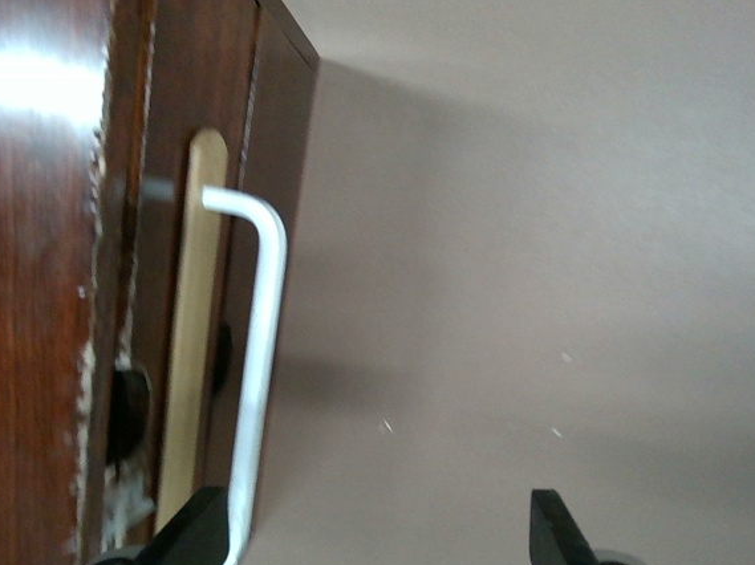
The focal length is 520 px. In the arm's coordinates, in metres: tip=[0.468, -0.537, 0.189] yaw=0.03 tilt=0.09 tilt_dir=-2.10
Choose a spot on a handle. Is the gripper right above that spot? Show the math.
Handle: pixel (259, 372)
Spot straight below the gripper: (410, 364)
Gap right in the picture ≈ -0.051 m
Gap up in the picture ≈ 0.038 m
Picture right, in the arm's axes = (cos(yaw), sin(yaw)) = (cos(0.03), sin(0.03)) = (1.000, 0.030)
Picture up, in the arm's axes = (-sin(yaw), cos(yaw)) = (-0.030, 1.000)
Move = gap right · picture right + gap up · picture up = -0.051 · (1.000, 0.030) + 0.038 · (-0.030, 1.000) = (-0.052, 0.036) m
Target = tip + move = (0.468, -0.537) + (-0.052, 0.036) = (0.416, -0.501) m
Length of the move = √((-0.052)² + 0.036²) = 0.063 m
Lined up (within 0.02 m)? 0.063 ≥ 0.02, so no
